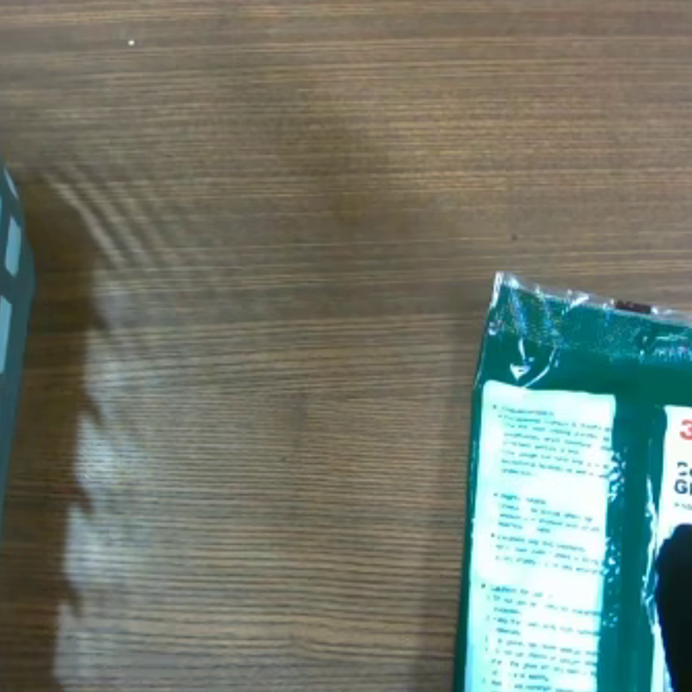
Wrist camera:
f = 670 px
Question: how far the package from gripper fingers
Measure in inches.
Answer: about 8.2 in

